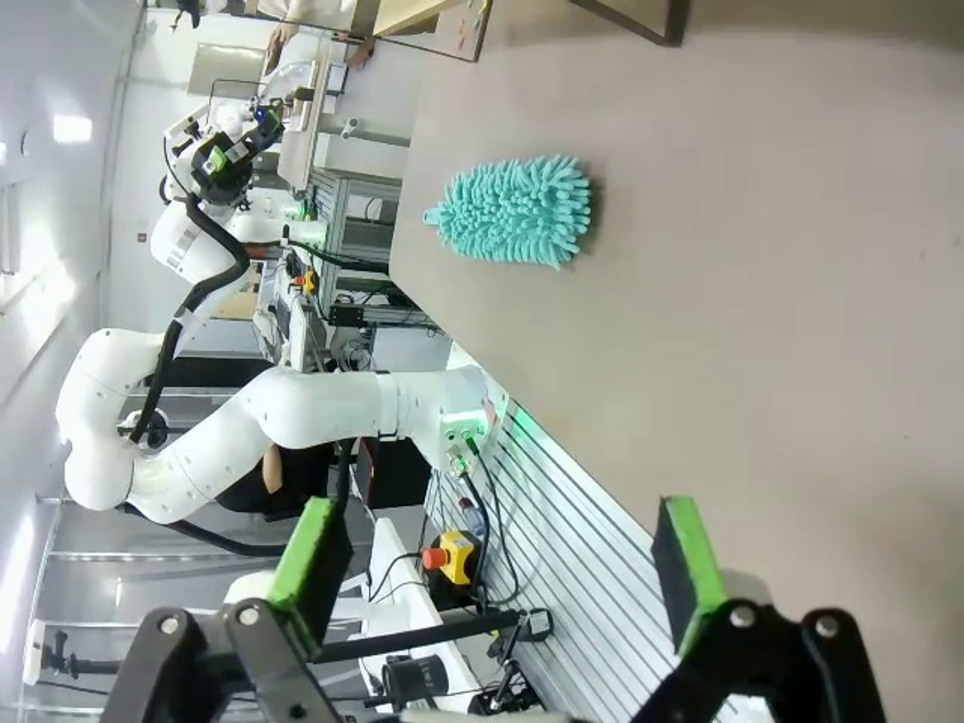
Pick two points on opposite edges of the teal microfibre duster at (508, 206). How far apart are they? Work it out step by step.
Actual span ~ 11.3 cm
Edge pixels: (502, 260), (514, 160)
Span in pixels = sqrt((514 - 502)**2 + (260 - 160)**2) = 101 px
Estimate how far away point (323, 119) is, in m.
2.007
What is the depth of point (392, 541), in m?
1.101
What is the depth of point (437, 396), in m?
0.921
